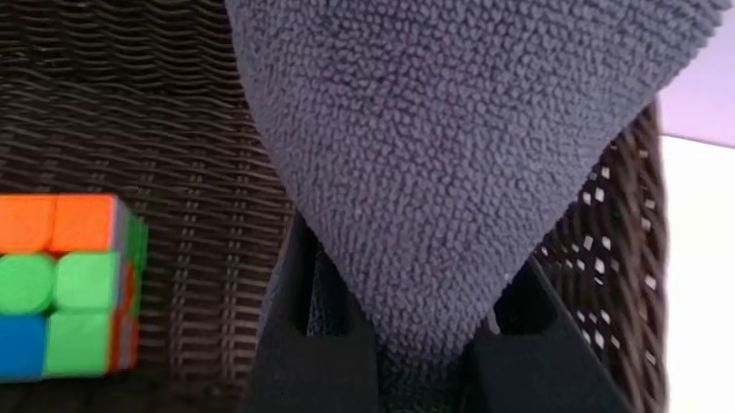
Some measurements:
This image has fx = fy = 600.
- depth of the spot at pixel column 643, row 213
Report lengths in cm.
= 18.9
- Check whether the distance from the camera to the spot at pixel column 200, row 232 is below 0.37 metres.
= Yep
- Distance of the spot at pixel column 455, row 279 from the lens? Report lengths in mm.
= 86
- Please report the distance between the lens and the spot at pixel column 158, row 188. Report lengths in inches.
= 10.1
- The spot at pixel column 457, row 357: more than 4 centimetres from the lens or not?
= Yep
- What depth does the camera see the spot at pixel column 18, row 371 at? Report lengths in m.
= 0.170
